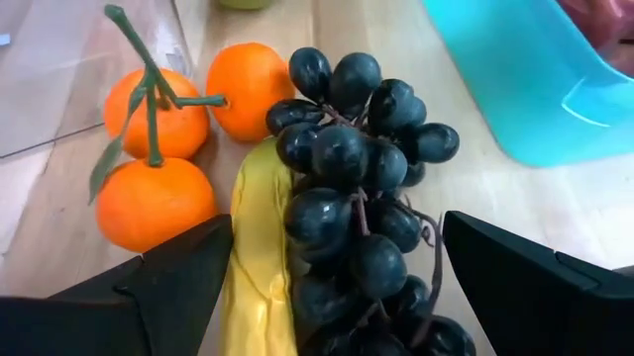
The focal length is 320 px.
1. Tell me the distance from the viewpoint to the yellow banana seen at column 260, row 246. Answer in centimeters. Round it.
Roughly 10 cm from the viewpoint.
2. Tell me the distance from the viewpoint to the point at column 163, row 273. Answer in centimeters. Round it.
Roughly 7 cm from the viewpoint.
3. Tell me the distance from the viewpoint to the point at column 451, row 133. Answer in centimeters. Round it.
Roughly 11 cm from the viewpoint.
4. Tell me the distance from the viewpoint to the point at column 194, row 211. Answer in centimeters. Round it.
Roughly 12 cm from the viewpoint.
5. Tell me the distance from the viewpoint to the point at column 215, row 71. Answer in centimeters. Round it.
Roughly 14 cm from the viewpoint.
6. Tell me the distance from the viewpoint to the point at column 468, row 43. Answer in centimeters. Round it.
Roughly 18 cm from the viewpoint.
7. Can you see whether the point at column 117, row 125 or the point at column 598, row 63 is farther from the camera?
The point at column 117, row 125 is the farther one.
